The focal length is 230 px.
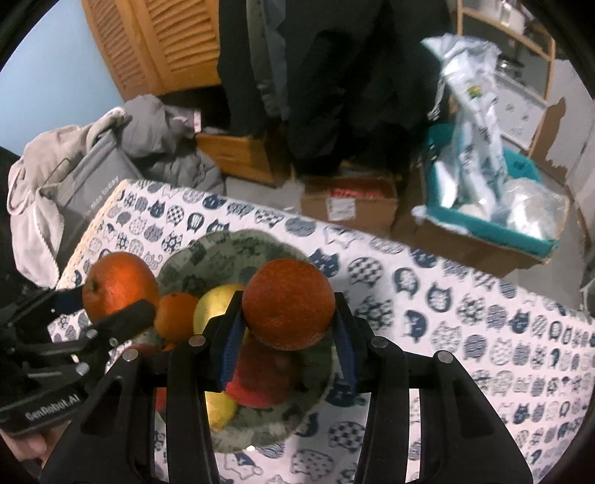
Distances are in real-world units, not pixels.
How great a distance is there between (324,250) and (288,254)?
4.6 centimetres

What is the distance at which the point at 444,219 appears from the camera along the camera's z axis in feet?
1.069

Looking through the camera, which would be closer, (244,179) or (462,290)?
(462,290)

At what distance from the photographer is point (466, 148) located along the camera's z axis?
0.299 meters

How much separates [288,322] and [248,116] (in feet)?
1.697

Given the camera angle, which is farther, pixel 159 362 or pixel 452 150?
pixel 452 150

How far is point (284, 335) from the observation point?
0.304 feet

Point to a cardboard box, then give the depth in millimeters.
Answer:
(349, 201), 593 millimeters

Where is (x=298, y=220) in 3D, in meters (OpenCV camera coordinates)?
(0.014, -0.026, 0.303)

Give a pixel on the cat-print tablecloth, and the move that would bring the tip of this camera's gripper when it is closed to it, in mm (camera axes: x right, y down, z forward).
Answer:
(464, 317), offset (210, 54, 73)

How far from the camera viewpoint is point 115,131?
1.631 feet

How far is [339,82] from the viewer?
1.095 feet

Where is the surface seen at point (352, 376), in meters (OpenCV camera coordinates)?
(0.022, 0.046, 0.067)

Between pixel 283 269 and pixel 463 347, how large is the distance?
0.823ft

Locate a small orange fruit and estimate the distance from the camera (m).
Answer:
[174,317], 0.220 m

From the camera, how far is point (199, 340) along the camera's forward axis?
0.250 ft

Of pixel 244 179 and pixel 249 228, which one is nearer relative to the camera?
pixel 249 228

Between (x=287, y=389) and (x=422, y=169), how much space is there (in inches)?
17.81

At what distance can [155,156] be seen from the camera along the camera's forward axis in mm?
659

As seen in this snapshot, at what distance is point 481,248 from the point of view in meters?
0.328
